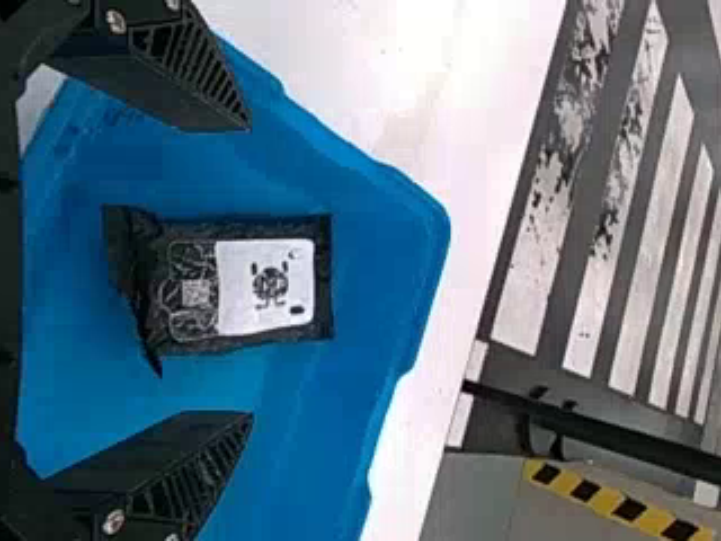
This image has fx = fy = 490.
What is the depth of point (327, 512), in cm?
32.8
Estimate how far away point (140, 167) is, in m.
0.267
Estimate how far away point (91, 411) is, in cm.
26.5
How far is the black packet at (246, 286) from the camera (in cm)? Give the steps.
Actual size: about 12.7 cm
Edges: (117, 290), (329, 285)
Size in the image = sqrt((329 - 117)^2 + (290 - 285)^2) = 212 px
Depth = focal length * actual size / size in the image = 490 * 12.7 / 212 = 29.4 cm
